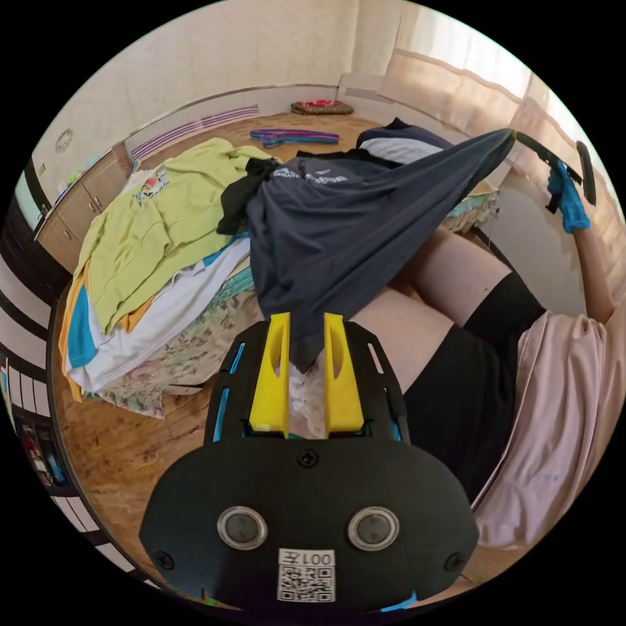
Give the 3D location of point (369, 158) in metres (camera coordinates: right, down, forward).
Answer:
(0.161, -0.474, 0.418)

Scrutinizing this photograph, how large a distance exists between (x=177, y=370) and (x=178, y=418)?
540 mm

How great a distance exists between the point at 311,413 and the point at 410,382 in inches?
7.70

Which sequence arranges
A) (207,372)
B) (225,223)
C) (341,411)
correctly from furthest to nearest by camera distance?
(207,372) > (225,223) > (341,411)

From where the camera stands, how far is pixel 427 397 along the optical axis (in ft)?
0.442

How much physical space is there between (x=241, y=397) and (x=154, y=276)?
330 millimetres

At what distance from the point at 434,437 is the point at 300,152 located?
746 millimetres

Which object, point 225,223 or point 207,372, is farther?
point 207,372

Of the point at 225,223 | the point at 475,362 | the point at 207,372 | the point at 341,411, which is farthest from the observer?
the point at 207,372

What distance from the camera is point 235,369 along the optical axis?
80mm

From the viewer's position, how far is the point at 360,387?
7.4cm

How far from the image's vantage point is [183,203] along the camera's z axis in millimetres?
290

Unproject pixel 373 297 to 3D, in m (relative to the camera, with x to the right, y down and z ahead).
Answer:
(0.068, -0.023, 0.211)

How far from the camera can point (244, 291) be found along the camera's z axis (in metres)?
0.303

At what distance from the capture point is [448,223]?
54.3 cm

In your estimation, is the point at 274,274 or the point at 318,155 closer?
the point at 274,274

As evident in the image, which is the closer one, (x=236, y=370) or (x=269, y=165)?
(x=236, y=370)

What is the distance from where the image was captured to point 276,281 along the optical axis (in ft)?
0.840

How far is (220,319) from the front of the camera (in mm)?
311

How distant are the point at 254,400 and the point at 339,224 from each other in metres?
0.298

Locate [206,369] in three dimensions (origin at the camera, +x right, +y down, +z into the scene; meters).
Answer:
(-0.292, 0.140, 0.429)

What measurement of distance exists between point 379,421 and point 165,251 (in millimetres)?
380

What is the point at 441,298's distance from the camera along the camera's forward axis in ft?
0.903
